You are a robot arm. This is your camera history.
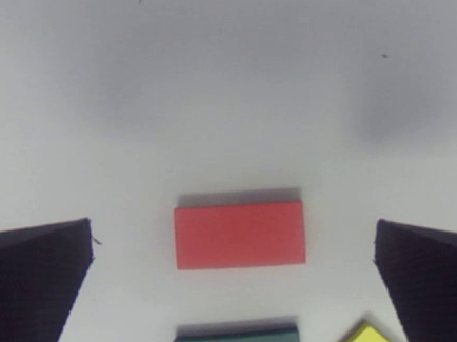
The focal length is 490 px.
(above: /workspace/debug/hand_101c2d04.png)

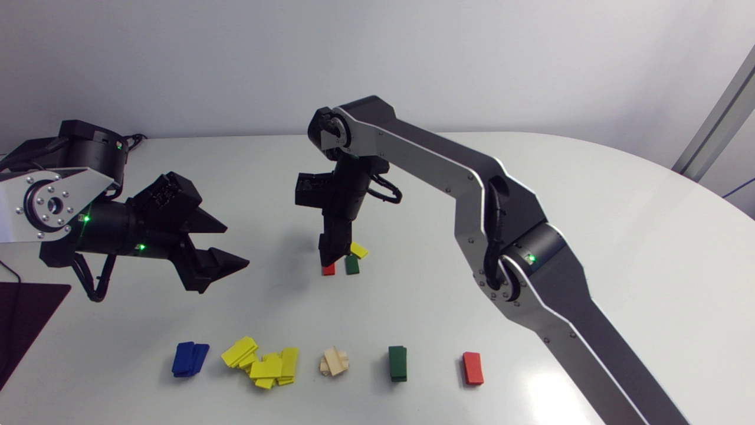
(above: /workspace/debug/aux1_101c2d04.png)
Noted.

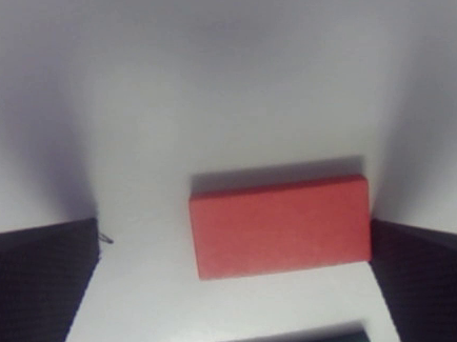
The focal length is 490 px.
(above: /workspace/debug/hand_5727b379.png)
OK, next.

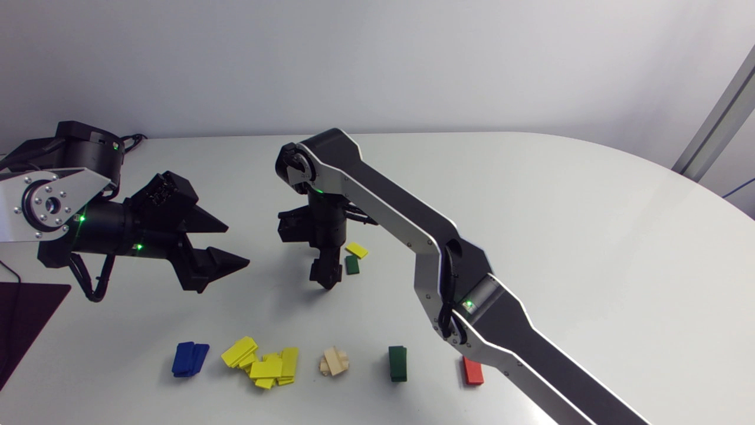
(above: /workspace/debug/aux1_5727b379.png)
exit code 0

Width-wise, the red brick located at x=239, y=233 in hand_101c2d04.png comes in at 2.0 centimeters.
